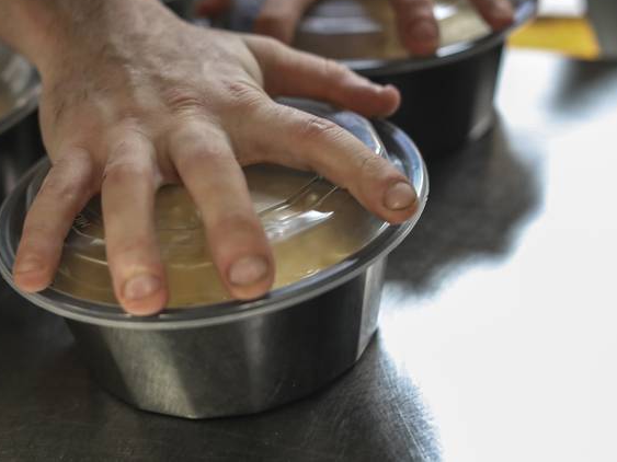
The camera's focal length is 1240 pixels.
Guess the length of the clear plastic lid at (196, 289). Approximately 170 mm.
